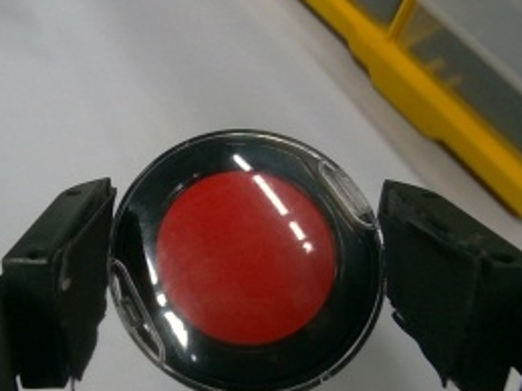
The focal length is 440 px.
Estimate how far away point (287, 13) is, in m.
0.32
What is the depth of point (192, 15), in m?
0.31
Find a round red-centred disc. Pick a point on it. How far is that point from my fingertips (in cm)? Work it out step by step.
Where the fingertips would meet: pixel (235, 212), depth ≈ 11.2 cm
Round red-centred disc: pixel (244, 258), depth ≈ 7.9 cm
Forward = object depth - fingertip depth = 7.9 - 11.2 = -3.3 cm
Right of the fingertips ≈ -0.1 cm
Down from the fingertips ≈ 0.6 cm
Straight-line distance = √(forward² + right² + down²) = √((-3.3)² + (-0.1)² + 0.6²) = 3.4 cm
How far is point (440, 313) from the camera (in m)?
0.07
